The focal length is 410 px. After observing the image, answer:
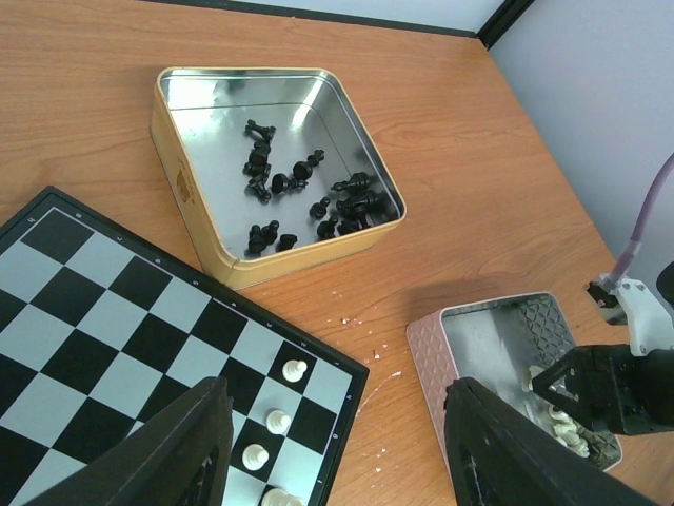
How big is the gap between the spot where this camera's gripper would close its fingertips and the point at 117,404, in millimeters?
220

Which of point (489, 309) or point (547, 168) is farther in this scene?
point (547, 168)

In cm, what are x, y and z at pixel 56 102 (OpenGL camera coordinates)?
(-23.1, 12.6, -33.9)

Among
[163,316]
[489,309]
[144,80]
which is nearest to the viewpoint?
[163,316]

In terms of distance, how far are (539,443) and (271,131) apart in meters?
0.39

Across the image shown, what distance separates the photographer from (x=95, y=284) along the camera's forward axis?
28.0 centimetres

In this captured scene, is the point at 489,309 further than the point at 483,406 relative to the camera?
Yes

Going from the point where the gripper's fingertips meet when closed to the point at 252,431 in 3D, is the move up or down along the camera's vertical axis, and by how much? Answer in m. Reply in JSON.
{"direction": "down", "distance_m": 0.088}

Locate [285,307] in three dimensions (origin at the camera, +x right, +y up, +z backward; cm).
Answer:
(-4.1, -4.5, -35.3)

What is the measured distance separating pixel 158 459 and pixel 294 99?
0.43 meters

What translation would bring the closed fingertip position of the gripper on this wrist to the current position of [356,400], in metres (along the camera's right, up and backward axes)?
(0.017, -0.082, -0.233)

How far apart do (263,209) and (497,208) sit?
1.064ft

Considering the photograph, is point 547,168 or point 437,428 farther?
point 547,168

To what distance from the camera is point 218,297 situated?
314 mm

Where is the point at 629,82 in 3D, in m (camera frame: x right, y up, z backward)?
(0.450, 0.261, -0.620)

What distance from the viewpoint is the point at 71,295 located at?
270mm

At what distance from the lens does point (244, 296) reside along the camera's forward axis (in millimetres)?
341

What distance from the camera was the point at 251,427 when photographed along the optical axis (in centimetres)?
28.5

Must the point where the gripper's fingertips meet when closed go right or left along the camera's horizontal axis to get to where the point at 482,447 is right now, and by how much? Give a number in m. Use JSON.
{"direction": "right", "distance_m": 0.027}

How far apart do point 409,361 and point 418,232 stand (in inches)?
5.80

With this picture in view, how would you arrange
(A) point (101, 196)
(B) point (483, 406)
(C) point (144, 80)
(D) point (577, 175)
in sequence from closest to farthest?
(B) point (483, 406) → (A) point (101, 196) → (C) point (144, 80) → (D) point (577, 175)

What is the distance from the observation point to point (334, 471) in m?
0.30

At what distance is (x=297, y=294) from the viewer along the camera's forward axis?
1.191 feet

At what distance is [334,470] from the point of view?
0.975 ft

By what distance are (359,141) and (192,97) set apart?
164mm

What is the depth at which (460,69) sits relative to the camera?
0.65m

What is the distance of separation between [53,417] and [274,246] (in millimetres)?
200
